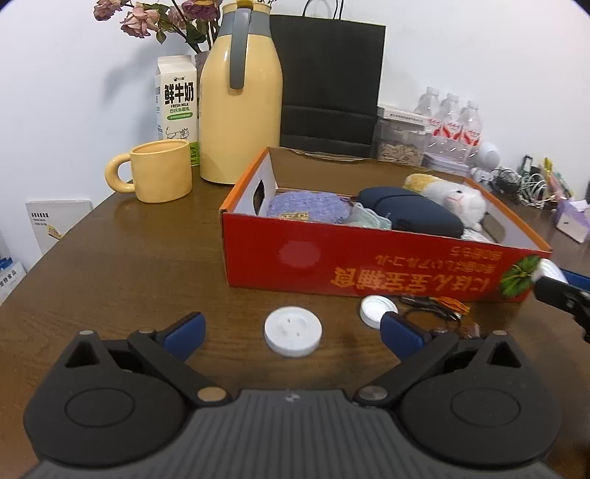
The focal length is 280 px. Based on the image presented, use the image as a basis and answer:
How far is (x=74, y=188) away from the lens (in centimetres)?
69.8

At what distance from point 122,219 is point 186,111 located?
0.858 ft

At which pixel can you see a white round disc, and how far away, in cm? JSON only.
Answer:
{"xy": [293, 332], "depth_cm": 18.5}

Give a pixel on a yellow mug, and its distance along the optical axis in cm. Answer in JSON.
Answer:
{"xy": [162, 175], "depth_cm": 34.9}

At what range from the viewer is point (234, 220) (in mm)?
193

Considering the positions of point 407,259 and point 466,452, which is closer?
point 466,452

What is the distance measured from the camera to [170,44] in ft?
1.630

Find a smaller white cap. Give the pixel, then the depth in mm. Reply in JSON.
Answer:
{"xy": [376, 308], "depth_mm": 209}

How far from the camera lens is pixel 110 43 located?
467mm

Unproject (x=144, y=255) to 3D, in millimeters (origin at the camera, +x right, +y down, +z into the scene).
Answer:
(-157, 10, 261)

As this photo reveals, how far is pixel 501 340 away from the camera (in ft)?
0.243

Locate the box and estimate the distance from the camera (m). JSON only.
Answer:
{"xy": [332, 265], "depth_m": 0.210}

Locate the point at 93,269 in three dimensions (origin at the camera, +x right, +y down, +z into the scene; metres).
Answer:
(-0.208, 0.024, 0.232)

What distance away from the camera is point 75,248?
25.9 centimetres

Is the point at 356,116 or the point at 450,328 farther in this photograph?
the point at 356,116

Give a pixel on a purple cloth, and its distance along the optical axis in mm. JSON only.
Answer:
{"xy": [310, 206], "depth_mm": 323}

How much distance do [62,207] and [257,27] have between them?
89.9 centimetres

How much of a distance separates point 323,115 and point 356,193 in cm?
20.5

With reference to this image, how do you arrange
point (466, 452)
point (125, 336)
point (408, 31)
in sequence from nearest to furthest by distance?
point (466, 452) < point (125, 336) < point (408, 31)

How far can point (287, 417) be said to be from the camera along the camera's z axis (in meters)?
0.051

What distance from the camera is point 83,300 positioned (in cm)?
19.4

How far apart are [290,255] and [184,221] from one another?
0.596ft
